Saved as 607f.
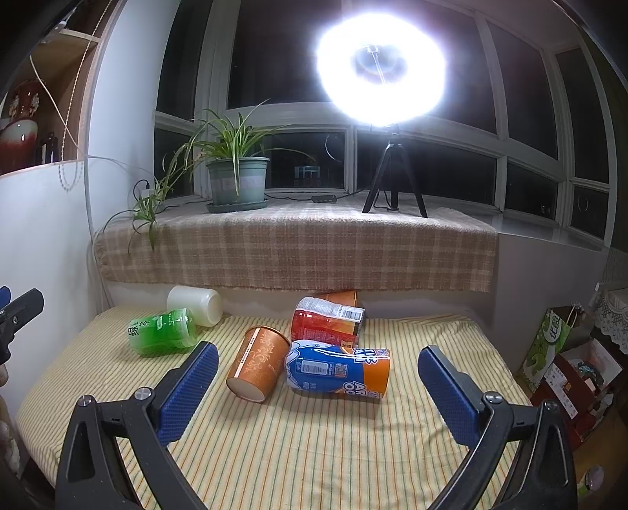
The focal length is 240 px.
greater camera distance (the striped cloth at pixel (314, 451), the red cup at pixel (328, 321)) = the red cup
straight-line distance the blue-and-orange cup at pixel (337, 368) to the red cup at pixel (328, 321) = 77 mm
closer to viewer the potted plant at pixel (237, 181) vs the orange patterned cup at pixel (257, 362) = the orange patterned cup
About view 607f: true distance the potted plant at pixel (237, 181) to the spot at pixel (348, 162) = 790 mm
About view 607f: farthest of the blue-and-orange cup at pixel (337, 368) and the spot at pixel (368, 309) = the spot at pixel (368, 309)
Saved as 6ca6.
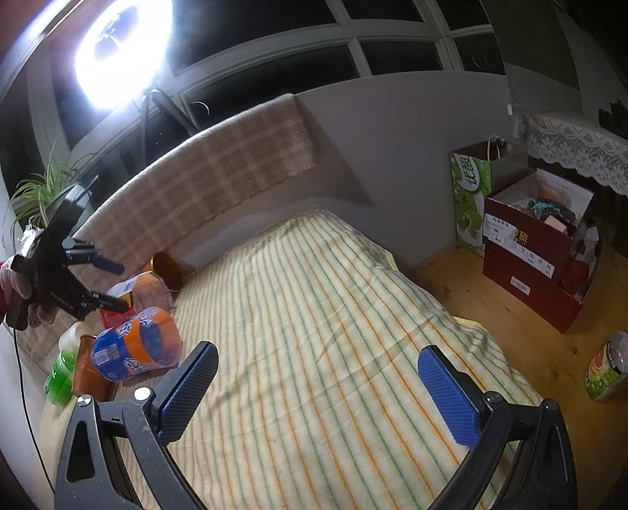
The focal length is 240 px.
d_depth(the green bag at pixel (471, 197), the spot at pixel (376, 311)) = 249 mm
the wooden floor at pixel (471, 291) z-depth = 443 mm
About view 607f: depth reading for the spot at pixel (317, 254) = 416 mm
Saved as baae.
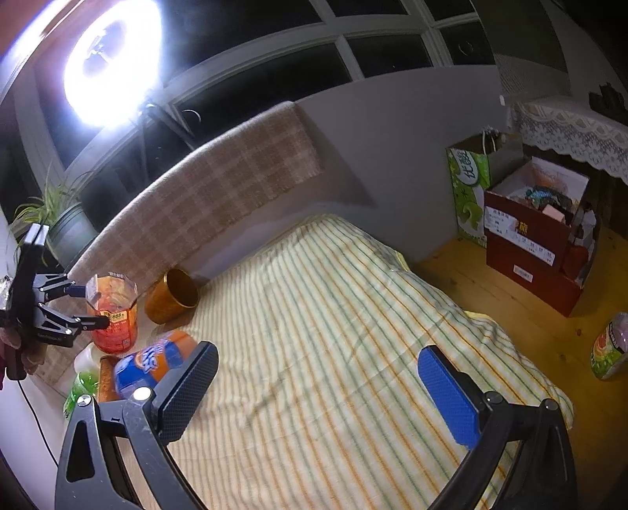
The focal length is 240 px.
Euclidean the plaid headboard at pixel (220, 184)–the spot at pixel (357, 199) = 243 mm
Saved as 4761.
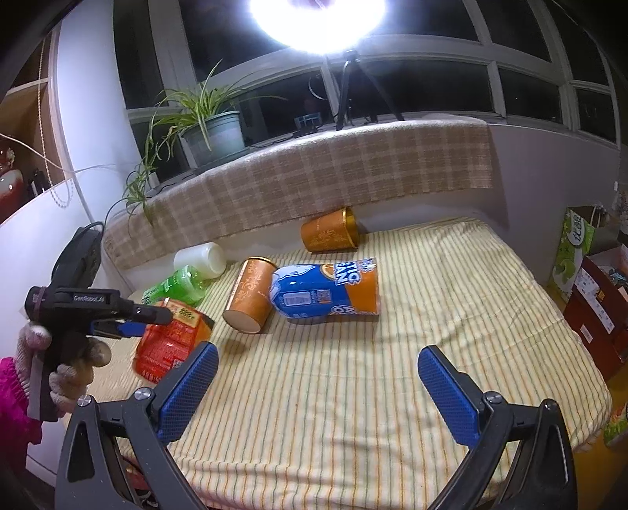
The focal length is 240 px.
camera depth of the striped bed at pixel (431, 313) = 249 mm
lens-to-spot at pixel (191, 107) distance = 365 mm
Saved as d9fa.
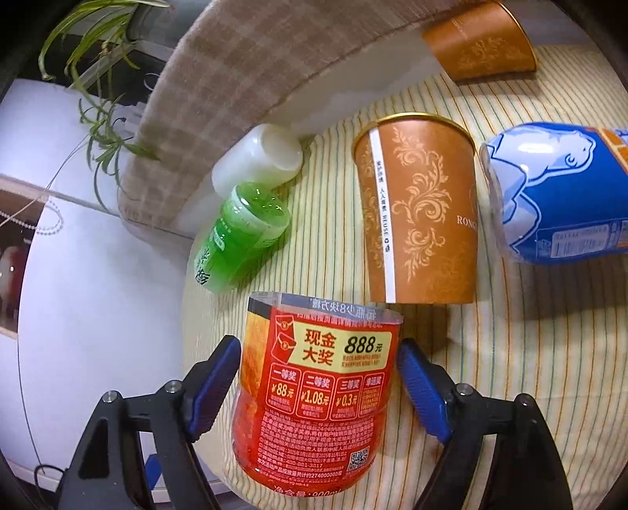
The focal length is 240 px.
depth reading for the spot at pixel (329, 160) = 223 mm
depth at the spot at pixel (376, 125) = 96 mm
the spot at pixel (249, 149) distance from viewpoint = 209 mm
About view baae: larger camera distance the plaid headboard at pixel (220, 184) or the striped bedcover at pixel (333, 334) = the plaid headboard
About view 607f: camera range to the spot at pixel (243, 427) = 231 mm
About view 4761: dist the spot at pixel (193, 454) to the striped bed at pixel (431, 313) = 302 mm
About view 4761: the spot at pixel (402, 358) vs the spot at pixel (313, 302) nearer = the spot at pixel (402, 358)
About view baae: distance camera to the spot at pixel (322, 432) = 143 mm
